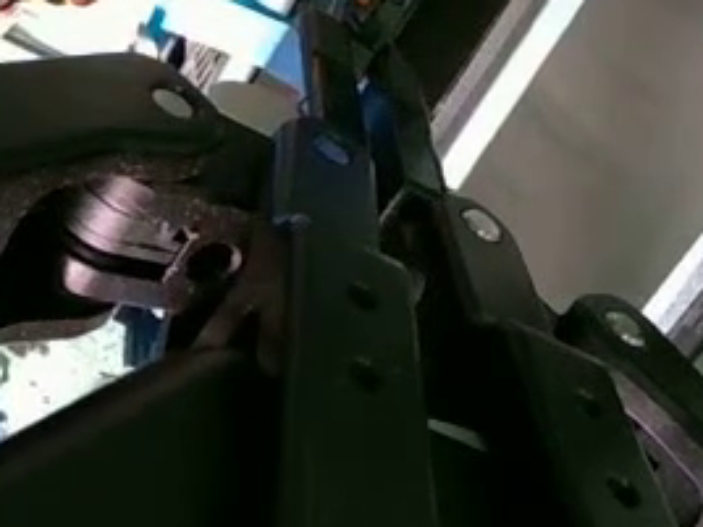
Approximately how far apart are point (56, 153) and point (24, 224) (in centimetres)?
1.4

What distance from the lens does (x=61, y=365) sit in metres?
0.340

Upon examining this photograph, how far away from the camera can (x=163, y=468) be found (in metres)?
0.078

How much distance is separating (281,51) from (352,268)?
0.226 feet

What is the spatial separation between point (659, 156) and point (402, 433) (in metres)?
0.162

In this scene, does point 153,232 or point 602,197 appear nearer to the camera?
point 153,232

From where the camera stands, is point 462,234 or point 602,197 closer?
point 462,234

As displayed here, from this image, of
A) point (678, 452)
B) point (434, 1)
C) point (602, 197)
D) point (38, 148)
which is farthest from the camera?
point (602, 197)

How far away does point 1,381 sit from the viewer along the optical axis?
340mm

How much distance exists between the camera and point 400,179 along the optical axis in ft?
0.441

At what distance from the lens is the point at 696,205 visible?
0.681ft

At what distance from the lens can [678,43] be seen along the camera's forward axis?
235 millimetres

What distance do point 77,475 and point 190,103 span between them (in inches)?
2.08

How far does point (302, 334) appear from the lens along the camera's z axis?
0.086 m

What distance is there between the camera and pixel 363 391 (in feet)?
0.276

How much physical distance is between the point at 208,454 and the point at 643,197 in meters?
0.167

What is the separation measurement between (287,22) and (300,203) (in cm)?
6.0

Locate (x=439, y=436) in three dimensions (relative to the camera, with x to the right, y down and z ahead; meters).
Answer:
(0.008, 0.016, 0.097)

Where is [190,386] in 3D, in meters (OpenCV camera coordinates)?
(-0.013, 0.010, 0.087)

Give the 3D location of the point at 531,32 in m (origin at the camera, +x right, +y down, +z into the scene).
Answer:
(0.028, -0.037, 0.164)

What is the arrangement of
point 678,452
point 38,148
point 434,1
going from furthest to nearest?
1. point 434,1
2. point 678,452
3. point 38,148

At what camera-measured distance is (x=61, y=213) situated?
10.6 centimetres
